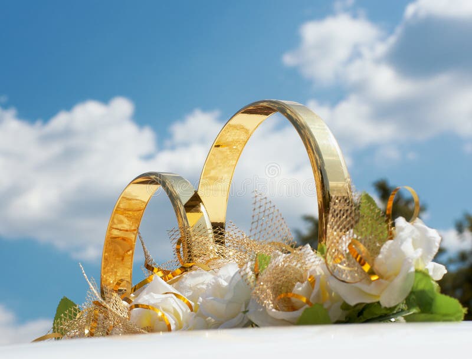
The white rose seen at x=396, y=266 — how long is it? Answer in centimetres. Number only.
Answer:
12.5
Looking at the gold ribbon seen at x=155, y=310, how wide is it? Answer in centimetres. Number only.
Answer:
0.6
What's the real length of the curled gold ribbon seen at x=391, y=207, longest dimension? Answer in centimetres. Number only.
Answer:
6.6
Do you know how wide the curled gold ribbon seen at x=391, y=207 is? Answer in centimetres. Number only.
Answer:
4.0
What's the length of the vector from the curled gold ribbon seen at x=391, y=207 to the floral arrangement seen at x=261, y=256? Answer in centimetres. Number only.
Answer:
17.1
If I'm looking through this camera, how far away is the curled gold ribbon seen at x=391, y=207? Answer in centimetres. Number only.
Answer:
97.9
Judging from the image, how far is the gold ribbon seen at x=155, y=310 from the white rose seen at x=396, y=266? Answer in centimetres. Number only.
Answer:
34.6
